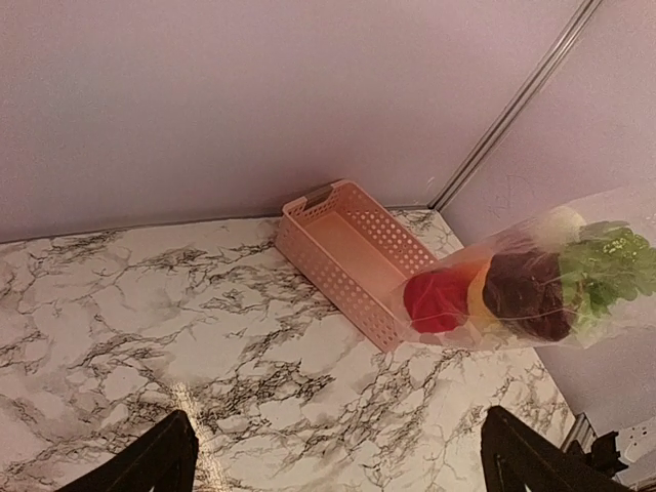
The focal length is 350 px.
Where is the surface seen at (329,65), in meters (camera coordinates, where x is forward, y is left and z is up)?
(0.460, 0.007, 0.276)

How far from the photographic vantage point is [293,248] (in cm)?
56.5

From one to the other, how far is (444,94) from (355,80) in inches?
9.03

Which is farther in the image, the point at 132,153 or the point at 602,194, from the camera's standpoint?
the point at 602,194

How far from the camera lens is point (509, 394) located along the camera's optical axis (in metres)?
0.614

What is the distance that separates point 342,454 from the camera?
16.07 inches

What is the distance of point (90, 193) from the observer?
16.20 inches

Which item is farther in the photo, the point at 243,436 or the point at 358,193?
the point at 358,193

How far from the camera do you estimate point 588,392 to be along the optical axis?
0.670 metres

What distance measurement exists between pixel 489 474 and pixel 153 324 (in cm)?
43.9

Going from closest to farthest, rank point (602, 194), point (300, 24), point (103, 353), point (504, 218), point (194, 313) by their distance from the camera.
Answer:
point (103, 353), point (300, 24), point (194, 313), point (602, 194), point (504, 218)

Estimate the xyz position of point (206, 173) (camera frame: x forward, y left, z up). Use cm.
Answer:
(50.8, 20.1, 12.3)

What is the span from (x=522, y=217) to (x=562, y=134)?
238 millimetres

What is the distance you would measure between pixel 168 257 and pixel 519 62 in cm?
82.9

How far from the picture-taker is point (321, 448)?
1.321 ft

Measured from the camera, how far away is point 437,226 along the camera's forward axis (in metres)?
0.900

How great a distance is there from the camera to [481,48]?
1.836 feet
